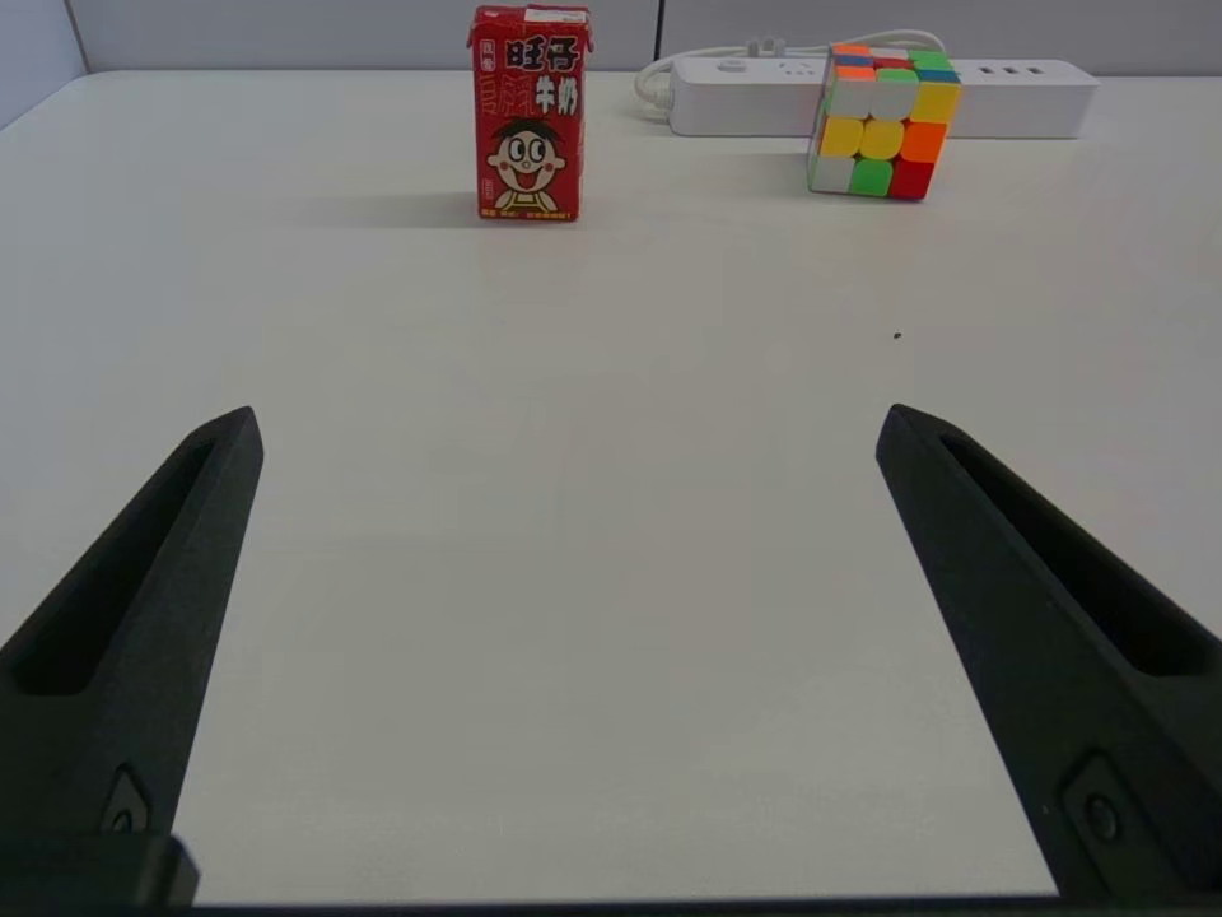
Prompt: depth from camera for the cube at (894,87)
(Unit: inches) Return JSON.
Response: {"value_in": 14.9}

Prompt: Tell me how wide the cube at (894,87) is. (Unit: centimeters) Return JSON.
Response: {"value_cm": 6.1}

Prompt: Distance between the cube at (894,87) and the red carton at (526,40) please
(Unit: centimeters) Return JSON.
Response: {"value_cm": 17.6}

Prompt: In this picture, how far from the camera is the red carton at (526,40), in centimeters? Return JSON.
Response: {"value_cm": 34.1}

